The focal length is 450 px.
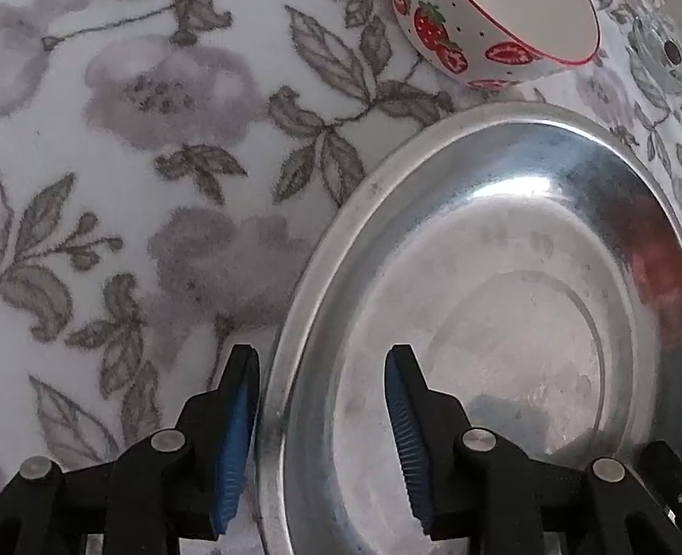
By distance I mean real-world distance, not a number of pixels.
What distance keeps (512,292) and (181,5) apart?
0.635 feet

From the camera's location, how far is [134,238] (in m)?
0.15

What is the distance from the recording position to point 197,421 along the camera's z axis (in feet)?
0.28

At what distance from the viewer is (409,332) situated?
15.6cm

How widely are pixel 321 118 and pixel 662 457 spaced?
0.24 metres

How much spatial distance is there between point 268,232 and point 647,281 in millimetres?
189

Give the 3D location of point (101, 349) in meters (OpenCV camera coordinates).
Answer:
(-0.087, 0.028, 0.144)

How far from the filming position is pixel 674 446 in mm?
174

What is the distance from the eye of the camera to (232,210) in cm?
16.7

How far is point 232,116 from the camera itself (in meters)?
0.17

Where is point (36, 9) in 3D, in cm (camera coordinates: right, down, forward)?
(-14.0, -12.1, 14.1)

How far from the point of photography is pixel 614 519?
5.5cm

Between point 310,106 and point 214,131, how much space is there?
44 millimetres

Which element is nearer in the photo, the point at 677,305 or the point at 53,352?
the point at 53,352

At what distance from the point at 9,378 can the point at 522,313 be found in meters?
0.20

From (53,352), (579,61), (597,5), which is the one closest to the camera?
(53,352)

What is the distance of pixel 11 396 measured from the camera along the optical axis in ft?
0.42

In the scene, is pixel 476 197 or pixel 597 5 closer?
pixel 476 197

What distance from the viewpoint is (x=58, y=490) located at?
6.0 centimetres

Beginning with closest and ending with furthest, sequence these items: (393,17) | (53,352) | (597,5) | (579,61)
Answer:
(53,352)
(579,61)
(393,17)
(597,5)

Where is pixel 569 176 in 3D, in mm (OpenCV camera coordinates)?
(100, -42, 172)

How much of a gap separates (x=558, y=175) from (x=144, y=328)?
0.18 m

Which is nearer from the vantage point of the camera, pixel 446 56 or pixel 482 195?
pixel 482 195
